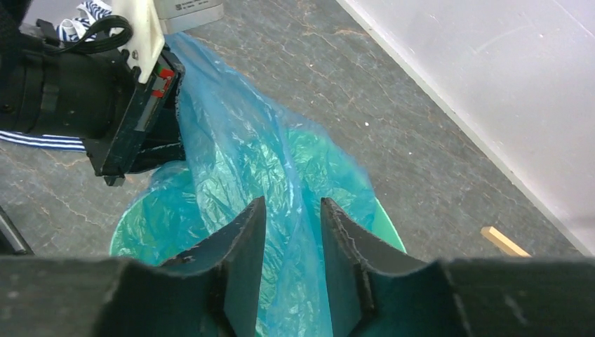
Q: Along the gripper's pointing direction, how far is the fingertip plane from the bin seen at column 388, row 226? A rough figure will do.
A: Approx. 4 centimetres.
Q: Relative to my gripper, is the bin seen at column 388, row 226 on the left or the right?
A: Easy: right.
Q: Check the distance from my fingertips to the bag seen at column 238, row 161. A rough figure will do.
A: About 6 centimetres.
